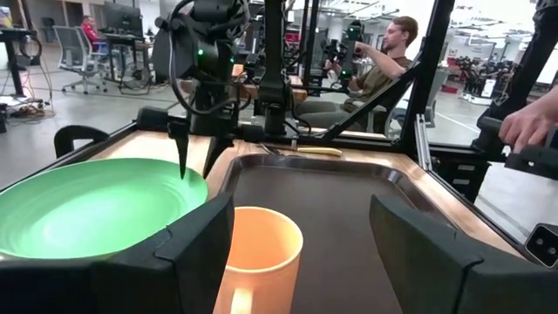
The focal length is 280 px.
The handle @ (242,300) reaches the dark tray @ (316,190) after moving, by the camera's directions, 10 cm right, 4 cm up and 33 cm forward.
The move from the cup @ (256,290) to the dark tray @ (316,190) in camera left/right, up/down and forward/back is 9 cm right, 4 cm up and 32 cm forward.
